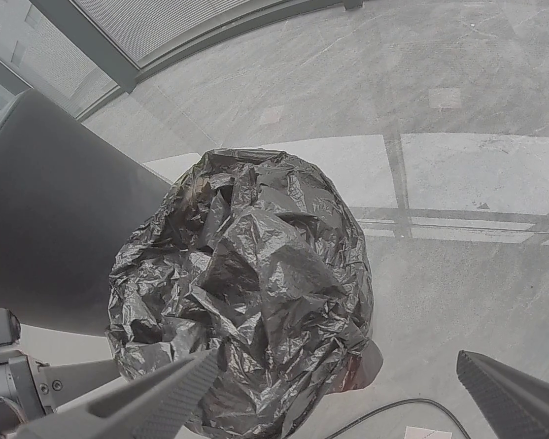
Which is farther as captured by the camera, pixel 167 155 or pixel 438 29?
pixel 167 155

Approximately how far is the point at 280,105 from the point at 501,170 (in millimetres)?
542

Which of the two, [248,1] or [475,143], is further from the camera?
[248,1]

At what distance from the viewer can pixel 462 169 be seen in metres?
0.351

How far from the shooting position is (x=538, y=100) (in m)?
0.304

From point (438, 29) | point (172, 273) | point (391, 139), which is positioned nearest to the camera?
point (172, 273)

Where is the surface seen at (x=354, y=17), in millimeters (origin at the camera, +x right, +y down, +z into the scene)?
(233, -682, 697)

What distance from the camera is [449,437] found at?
220 mm

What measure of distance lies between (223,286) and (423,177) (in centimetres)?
38.3

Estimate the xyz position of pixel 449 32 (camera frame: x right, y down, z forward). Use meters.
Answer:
(0.426, -0.503, 0.478)

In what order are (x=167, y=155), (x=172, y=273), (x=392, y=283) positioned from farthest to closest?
1. (x=167, y=155)
2. (x=392, y=283)
3. (x=172, y=273)

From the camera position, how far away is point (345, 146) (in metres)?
0.493

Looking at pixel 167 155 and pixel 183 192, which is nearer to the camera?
pixel 183 192

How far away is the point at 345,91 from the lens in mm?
559

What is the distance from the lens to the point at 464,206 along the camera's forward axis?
1.077ft

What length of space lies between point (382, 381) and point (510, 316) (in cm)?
20.5

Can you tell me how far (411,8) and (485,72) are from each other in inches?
15.93

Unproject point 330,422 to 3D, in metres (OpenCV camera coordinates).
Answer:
(0.070, 0.304, 0.311)

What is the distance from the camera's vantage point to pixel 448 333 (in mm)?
279

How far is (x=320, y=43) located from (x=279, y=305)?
0.849m

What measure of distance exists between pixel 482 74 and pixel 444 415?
2.115 feet

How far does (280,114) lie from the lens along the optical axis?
0.638 m

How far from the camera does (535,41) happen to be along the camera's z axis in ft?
1.112
